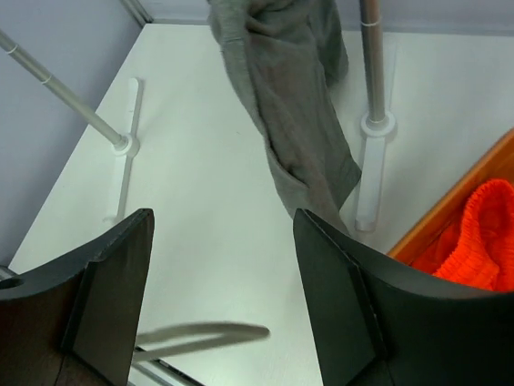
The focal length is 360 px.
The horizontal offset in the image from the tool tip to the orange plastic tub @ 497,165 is 31.7 cm right.
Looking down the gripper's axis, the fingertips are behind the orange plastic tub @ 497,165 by 18.7 cm.
